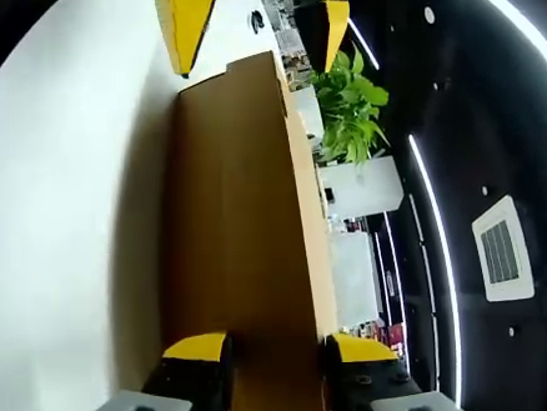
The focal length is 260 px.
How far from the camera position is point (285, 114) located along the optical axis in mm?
153

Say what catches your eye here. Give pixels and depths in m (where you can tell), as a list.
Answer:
- white table [38,237]
- cardboard lid [237,264]: 0.124 m

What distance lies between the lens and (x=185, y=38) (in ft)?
0.294

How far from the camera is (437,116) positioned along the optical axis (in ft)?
9.739

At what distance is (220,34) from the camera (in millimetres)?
370

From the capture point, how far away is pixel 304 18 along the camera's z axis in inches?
4.86

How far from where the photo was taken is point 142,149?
0.158 meters

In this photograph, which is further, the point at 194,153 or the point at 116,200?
the point at 194,153

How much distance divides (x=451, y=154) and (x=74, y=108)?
3735 mm

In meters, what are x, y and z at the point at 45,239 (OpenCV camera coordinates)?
(-0.095, 0.013, 0.079)

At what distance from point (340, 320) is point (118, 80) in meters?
1.218

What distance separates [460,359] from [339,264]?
3.477 metres

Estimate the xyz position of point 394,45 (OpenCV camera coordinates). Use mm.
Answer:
(2013, -2692, 3473)

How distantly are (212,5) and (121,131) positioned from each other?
0.095m

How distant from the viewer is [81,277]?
9.4 cm

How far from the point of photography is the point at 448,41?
83.32 inches

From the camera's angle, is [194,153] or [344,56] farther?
[344,56]

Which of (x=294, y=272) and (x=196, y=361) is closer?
(x=196, y=361)
